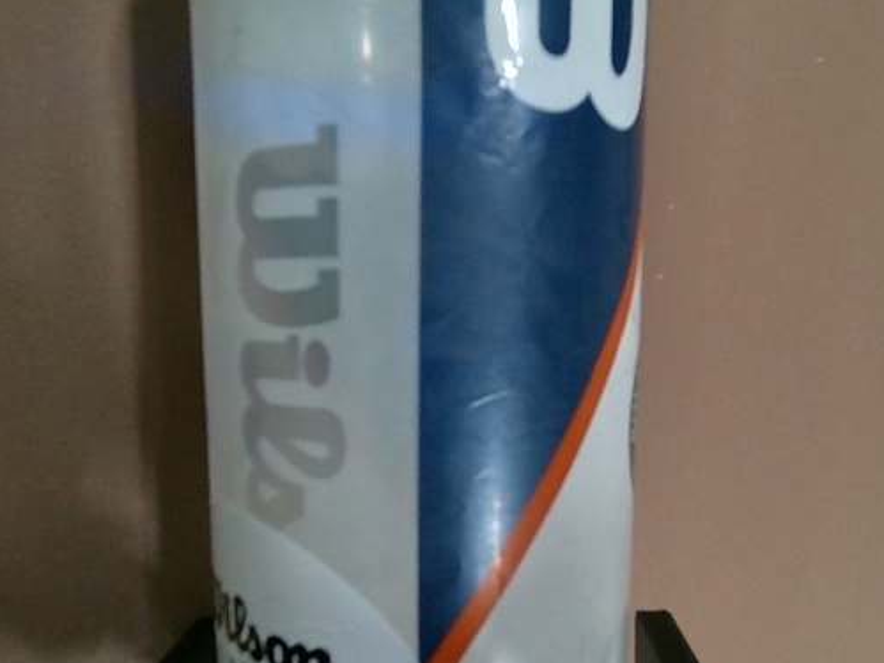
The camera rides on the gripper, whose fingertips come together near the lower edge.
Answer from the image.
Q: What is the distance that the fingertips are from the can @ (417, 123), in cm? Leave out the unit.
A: 11.8
